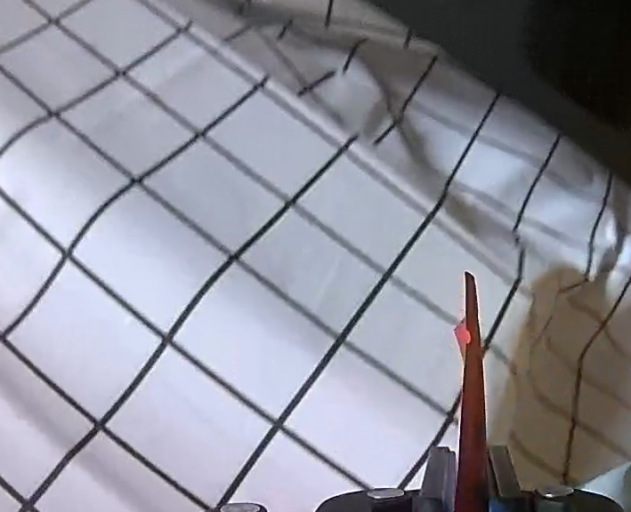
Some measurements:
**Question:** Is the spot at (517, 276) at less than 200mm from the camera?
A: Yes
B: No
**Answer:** B: No

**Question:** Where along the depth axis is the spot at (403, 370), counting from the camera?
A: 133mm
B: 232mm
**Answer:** B: 232mm

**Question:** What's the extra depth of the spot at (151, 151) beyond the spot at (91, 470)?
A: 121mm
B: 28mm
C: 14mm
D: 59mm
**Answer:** D: 59mm

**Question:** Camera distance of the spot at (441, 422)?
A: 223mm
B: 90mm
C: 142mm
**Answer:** A: 223mm

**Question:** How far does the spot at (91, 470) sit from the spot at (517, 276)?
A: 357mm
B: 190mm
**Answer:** B: 190mm

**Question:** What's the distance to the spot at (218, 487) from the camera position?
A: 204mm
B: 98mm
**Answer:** A: 204mm

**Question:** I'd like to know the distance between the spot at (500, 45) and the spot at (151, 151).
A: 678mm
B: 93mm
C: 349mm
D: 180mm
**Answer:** D: 180mm

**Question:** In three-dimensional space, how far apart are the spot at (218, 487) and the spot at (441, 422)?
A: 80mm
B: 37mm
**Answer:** A: 80mm

